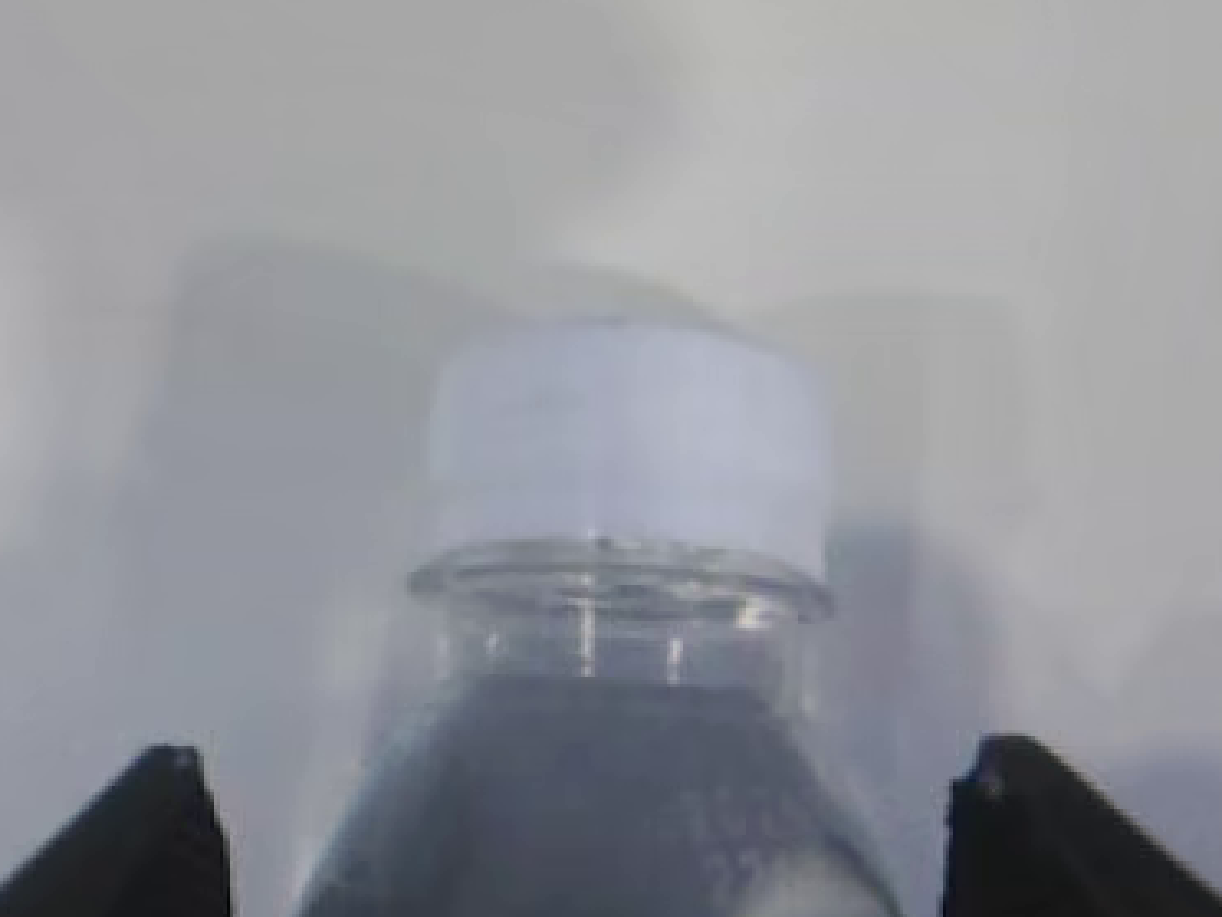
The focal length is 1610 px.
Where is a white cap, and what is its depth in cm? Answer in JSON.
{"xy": [576, 428], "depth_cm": 11.3}
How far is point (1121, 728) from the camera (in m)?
0.15
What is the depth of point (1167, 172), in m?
0.16
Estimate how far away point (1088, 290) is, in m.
0.16
